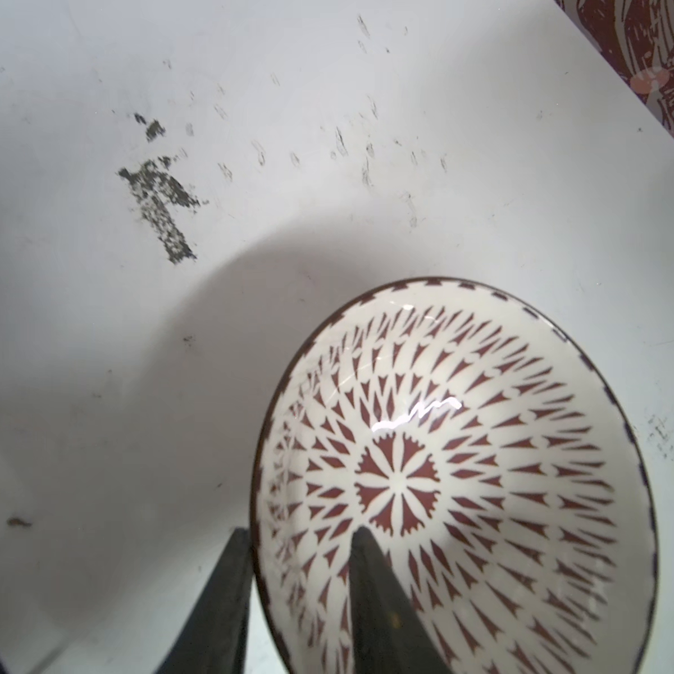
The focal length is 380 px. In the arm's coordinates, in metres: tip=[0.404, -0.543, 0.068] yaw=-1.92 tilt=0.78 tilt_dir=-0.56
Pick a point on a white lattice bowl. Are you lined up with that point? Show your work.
White lattice bowl: pixel (463, 467)
Going straight down, the gripper lands at: (281, 530)
Error right in the picture ≈ 0.070 m
Error up in the picture ≈ 0.016 m
Picture right, in the arm's axes = (cos(yaw), sin(yaw)) = (cos(-1.92), sin(-1.92)) = (-0.342, -0.940)
Picture up, in the arm's axes = (-sin(yaw), cos(yaw)) = (0.940, -0.342)
Move = error right × picture right + error up × picture up = 0.070 × (-0.342, -0.940) + 0.016 × (0.940, -0.342) = (-0.009, -0.071) m
New position = tip + move = (0.404, -0.543) + (-0.009, -0.071) = (0.395, -0.614) m
Distance to move = √((-0.009)² + (-0.071)²) = 0.072 m
Lined up (within 0.02 m)? 0.072 ≥ 0.02, so no
